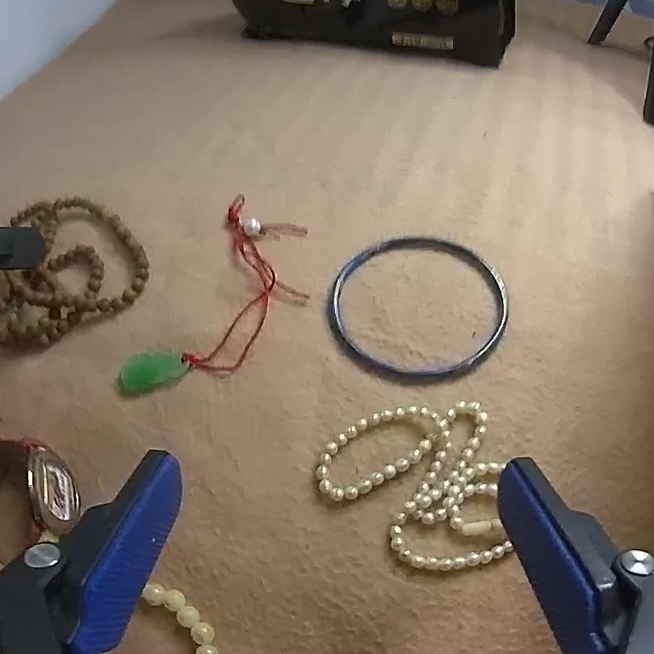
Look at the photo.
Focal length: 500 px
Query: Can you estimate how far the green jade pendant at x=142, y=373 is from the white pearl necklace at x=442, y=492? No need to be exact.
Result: In the real scene, the white pearl necklace at x=442, y=492 and the green jade pendant at x=142, y=373 are separated by 127 millimetres, point to point.
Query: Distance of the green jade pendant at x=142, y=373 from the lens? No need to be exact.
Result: The camera is separated from the green jade pendant at x=142, y=373 by 194 millimetres.
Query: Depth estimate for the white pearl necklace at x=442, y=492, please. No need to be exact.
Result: From where the picture was taken, the white pearl necklace at x=442, y=492 is about 152 millimetres away.
